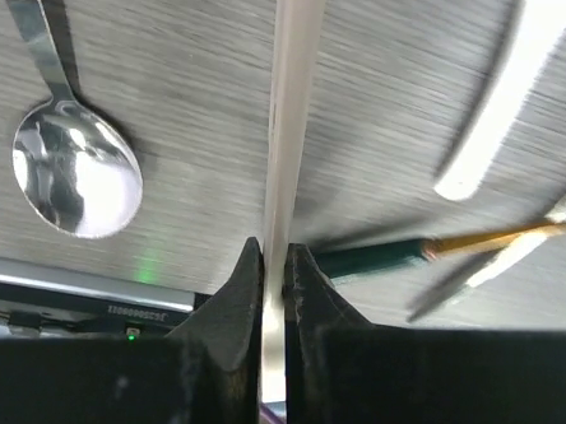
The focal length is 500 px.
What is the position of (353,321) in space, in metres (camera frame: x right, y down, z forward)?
(0.012, 0.019, 0.087)

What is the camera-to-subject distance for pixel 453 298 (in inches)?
9.10

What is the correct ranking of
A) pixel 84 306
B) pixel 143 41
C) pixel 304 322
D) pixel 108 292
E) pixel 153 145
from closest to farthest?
pixel 304 322 → pixel 143 41 → pixel 153 145 → pixel 108 292 → pixel 84 306

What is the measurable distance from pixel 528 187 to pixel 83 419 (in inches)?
5.80

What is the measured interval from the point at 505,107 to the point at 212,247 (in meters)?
0.134

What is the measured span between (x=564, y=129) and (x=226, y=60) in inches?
3.35

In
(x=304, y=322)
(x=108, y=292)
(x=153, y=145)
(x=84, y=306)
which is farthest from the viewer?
(x=84, y=306)

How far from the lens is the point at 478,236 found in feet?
0.561

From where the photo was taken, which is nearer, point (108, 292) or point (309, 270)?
point (309, 270)

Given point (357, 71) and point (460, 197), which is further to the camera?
point (460, 197)

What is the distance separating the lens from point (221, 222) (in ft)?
0.619

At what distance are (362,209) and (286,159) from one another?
7.2 cm

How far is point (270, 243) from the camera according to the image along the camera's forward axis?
128 millimetres

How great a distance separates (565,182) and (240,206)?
0.338 ft

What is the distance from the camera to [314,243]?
0.200 metres

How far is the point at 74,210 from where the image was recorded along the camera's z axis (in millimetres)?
138

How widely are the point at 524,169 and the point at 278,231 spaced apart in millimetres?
74

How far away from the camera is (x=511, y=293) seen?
0.236m

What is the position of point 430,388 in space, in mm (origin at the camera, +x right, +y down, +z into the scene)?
(10, 11, 33)

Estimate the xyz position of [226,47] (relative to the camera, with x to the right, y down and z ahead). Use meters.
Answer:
(-0.012, -0.036, 0.106)

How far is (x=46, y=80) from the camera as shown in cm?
11.8

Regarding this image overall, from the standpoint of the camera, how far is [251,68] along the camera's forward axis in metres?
0.112

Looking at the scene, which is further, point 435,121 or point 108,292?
point 108,292
